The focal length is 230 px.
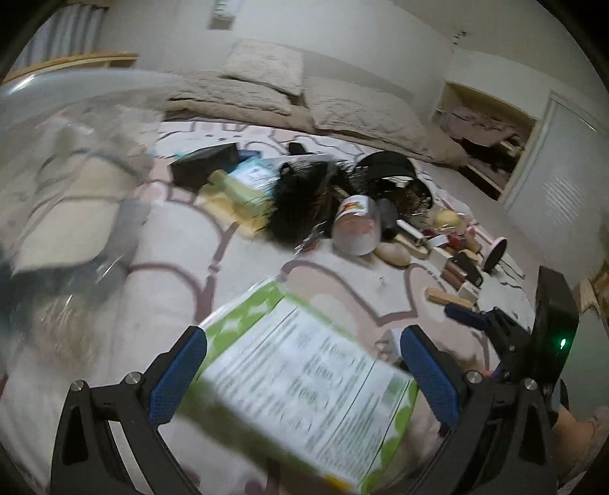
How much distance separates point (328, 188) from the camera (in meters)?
0.34

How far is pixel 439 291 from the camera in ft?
1.01

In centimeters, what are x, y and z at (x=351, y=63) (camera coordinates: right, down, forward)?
(29.8, -116.2, 98.5)

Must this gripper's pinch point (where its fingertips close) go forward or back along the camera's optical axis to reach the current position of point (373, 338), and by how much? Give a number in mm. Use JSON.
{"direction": "forward", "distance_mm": 106}

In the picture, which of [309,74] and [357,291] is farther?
[309,74]

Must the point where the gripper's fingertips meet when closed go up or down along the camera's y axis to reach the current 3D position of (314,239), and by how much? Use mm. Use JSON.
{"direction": "up", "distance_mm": 66}

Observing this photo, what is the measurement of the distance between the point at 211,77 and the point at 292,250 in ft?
2.97

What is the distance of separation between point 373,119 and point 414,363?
43.97 inches

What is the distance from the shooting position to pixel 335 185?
14.47 inches

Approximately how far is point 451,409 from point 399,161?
51.1cm

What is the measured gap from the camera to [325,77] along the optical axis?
99.1cm

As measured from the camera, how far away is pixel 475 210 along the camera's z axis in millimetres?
723

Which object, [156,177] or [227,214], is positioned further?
[156,177]

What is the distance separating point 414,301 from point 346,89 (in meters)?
1.11

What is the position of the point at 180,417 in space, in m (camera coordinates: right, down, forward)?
(-0.094, 0.121, 0.134)

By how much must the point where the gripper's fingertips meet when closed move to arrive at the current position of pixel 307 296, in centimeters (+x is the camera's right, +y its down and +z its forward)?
(0.8, 0.4, 13.3)

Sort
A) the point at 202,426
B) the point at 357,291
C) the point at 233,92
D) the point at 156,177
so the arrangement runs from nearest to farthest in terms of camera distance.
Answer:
1. the point at 202,426
2. the point at 357,291
3. the point at 156,177
4. the point at 233,92

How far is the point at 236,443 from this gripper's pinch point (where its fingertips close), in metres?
0.12

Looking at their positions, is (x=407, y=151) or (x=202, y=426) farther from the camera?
(x=407, y=151)

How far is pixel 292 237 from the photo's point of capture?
0.32m

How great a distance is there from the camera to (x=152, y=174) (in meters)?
0.39

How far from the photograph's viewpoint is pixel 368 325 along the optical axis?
0.819 feet

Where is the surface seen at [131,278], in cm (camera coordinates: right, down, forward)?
(-19.0, 1.9, 21.1)

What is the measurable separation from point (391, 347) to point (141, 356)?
24.0cm

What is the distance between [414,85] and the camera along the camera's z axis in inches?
44.09

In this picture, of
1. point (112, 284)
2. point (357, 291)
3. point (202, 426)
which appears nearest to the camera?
point (202, 426)

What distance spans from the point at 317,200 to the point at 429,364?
282 millimetres
